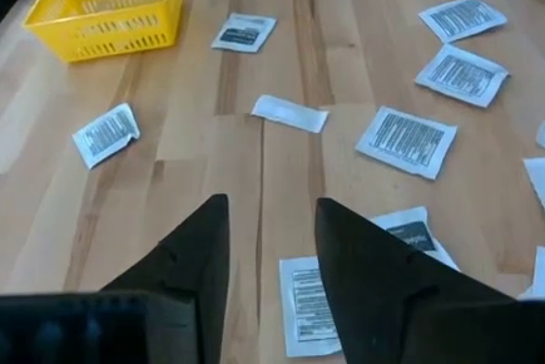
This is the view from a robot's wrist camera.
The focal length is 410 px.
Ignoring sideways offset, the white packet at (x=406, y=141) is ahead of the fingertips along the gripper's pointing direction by 17.5 cm.
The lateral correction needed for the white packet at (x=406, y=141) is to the right.
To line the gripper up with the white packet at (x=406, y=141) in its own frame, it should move 10.8 cm right and 4.2 cm down.
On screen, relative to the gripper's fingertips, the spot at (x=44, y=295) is lower.
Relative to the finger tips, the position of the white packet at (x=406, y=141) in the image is higher.
